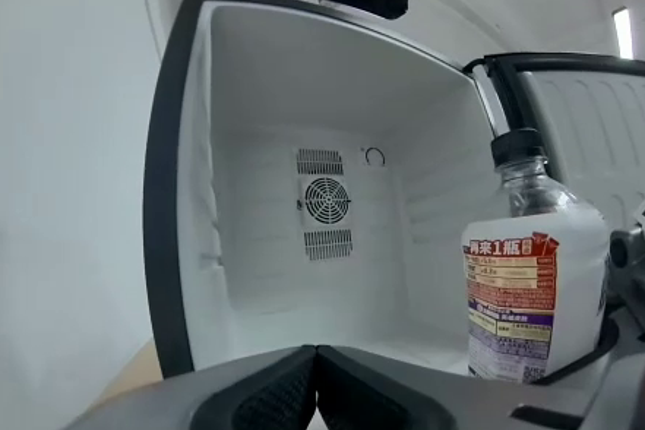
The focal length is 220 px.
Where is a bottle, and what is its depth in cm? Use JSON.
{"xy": [515, 296], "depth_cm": 8.0}
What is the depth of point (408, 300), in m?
0.42
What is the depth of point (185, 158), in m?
0.12
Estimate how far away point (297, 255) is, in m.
0.36
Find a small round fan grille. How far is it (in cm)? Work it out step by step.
Position in the image: (328, 199)
Edge pixels: (310, 183), (343, 217)
Apparent size = sqrt((343 - 310)^2 + (217 - 183)^2) = 47 px
Actual size: about 8.2 cm
Distance = focal length * actual size / apparent size = 220 * 8.2 / 47 = 38.4 cm
